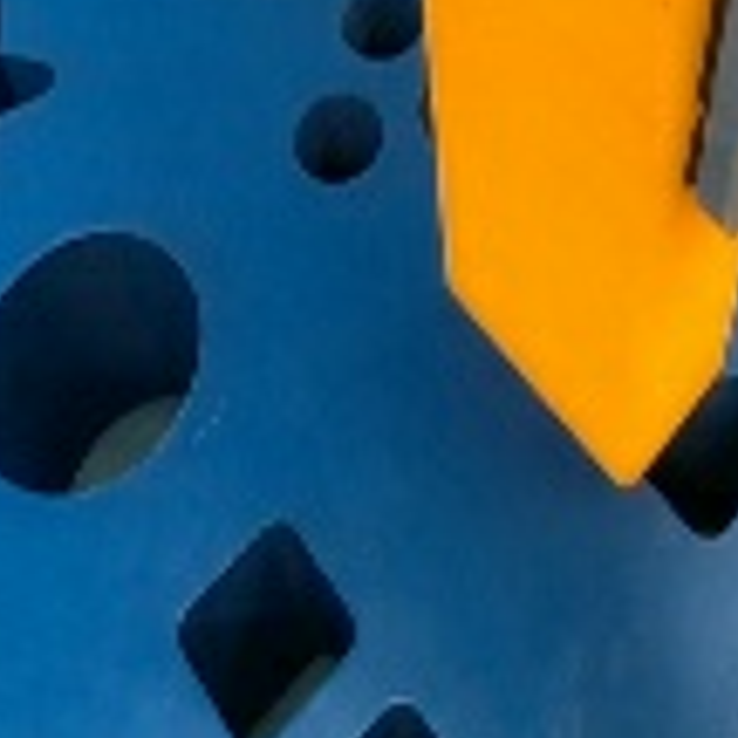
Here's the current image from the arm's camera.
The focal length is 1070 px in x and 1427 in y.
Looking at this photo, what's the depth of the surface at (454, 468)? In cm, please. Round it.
19

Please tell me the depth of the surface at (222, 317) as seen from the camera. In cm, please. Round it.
21

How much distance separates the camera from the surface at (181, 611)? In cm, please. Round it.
19

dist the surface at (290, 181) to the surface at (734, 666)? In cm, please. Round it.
11

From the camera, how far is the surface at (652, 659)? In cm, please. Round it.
17

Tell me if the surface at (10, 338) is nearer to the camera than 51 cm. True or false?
true

